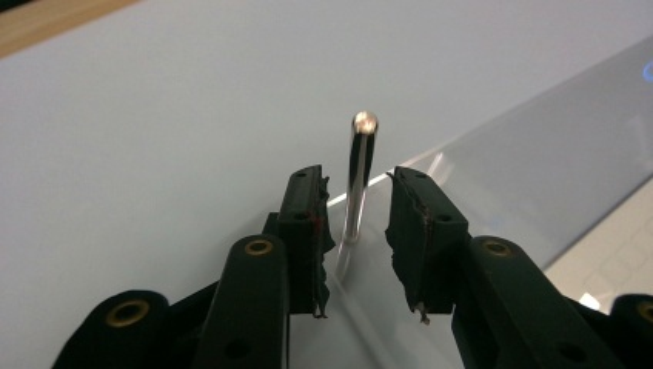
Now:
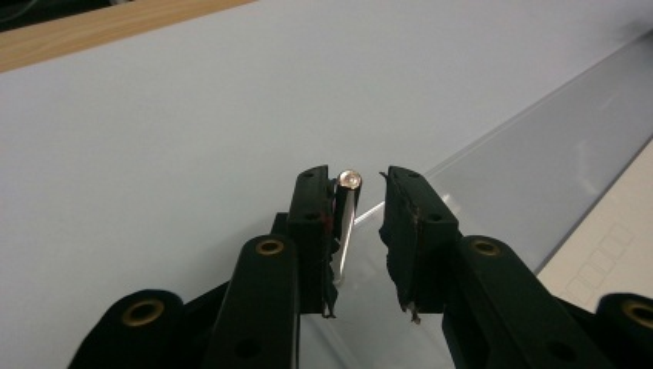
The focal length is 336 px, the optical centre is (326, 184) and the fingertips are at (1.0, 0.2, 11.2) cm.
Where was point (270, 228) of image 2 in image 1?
[262, 227]
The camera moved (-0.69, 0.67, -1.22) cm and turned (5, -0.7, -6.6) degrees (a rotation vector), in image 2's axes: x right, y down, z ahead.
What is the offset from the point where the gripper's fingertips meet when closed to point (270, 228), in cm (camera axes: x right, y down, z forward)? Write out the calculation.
Match in image 1: (262, 227)
Lens distortion: small
Without the rotation = (262, 227) rotated by (-5, 0.7, 6.6) degrees = (259, 249)
Parallax in y = 249 - 228 = 21 px
Pixels from centre = 249 - 184 = 65 px
Depth = (focal length * move down - pixels from centre * move ahead) / parallax = (336 * 0.67 - 65 * (-1.22)) / 21 = (225.12 - (-79.3)) / 21 = 304.42 / 21 = 14.5 cm
Right of the camera = (x - centre x) * depth / focal length = (270 - 326) * 14.5 / 336 = -2.4 cm
Down from the camera = (y - centre y) * depth / focal length = (228 - 184) * 14.5 / 336 = 1.9 cm
From the fingertips = (right, down, depth) - fingertips = (-2.4, 1.9, 14.5) - (1.0, 0.2, 11.2) = (-3.4, 1.7, 3.3) cm
Is that point where the fingertips would close? no
